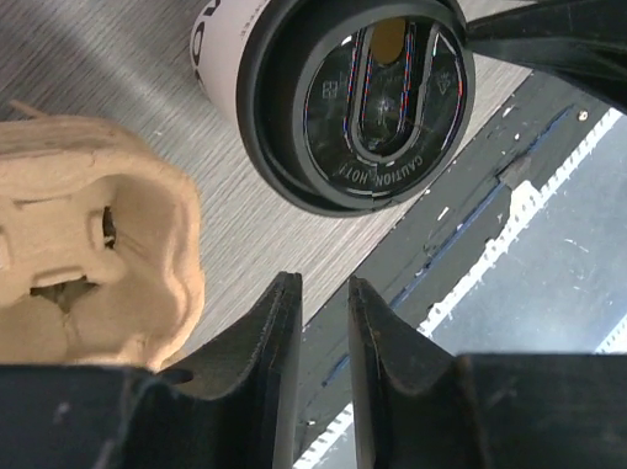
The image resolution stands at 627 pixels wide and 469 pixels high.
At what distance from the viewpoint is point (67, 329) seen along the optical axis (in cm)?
21.1

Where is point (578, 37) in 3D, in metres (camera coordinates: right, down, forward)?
(0.064, -0.048, 0.112)

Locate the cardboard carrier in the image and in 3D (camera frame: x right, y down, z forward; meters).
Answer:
[56,238], at (-0.109, 0.001, 0.208)

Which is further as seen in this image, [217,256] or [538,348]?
[538,348]

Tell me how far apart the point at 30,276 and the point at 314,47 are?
0.524 ft

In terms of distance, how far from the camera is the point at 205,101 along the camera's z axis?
253 millimetres

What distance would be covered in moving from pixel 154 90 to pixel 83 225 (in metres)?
0.075

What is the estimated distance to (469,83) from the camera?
162 mm

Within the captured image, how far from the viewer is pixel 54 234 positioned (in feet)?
0.680

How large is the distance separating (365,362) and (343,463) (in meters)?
0.430

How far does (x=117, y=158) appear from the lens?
0.163 metres

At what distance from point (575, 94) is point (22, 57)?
39.5 cm

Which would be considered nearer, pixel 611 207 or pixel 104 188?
pixel 104 188

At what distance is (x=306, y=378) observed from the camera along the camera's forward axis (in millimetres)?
385

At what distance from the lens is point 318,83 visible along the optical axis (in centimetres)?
14.0

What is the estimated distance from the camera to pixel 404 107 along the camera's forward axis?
0.520ft

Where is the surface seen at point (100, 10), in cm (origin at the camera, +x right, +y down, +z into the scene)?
(-9.4, -9.9, 21.3)

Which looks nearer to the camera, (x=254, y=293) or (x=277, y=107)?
(x=277, y=107)
